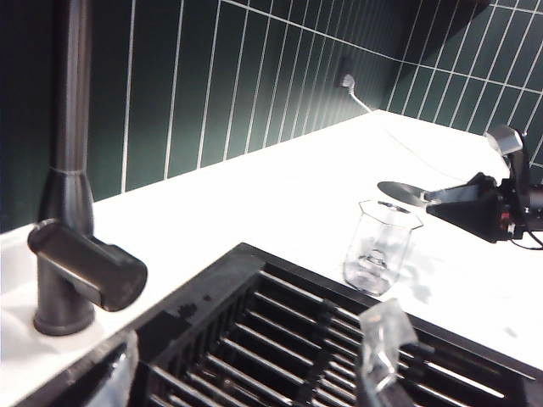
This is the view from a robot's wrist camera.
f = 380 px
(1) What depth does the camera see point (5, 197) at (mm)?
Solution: 333 mm from the camera.
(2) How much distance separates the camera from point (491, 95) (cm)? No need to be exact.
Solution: 172 cm, roughly.
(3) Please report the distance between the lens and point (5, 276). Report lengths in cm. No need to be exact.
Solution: 34 cm from the camera.
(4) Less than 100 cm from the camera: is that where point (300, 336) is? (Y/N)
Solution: Y
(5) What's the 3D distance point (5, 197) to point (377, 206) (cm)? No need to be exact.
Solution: About 40 cm apart.
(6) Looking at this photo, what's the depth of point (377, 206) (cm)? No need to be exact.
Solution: Estimated at 50 cm.
